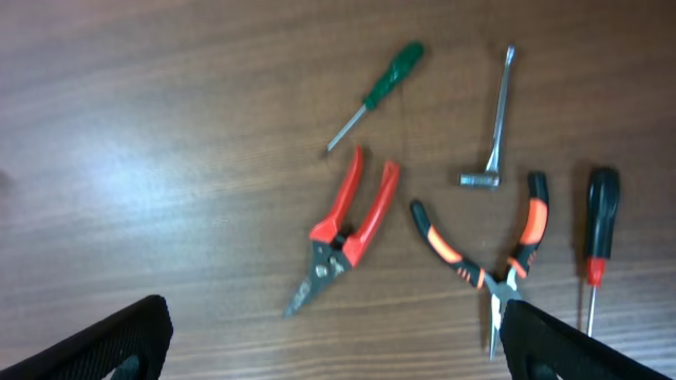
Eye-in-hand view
Facing the same way as the lens, would the red-black screwdriver at (x=604, y=178) be off to your left or right?
1: right
2: left
1
Pushed sideways the long way to the frame's border, which border does the red-black screwdriver at (x=604, y=178) hit, left or right?
1: left
2: right
1
